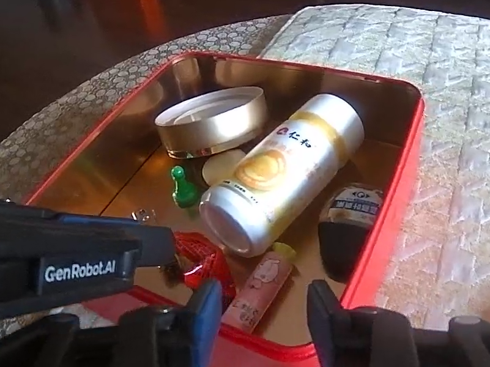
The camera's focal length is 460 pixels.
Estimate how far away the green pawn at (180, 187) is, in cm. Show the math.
Actual size ≈ 2.5 cm
Edges: (170, 173), (193, 205)
Apparent size = √((193 − 170)² + (205 − 173)²) = 39 px
Distance from the camera = focal length × actual size ÷ apparent size = 460 × 2.5 ÷ 39 = 29.5 cm
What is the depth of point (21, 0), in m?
2.41
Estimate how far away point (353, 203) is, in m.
0.25
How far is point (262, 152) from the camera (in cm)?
24.7
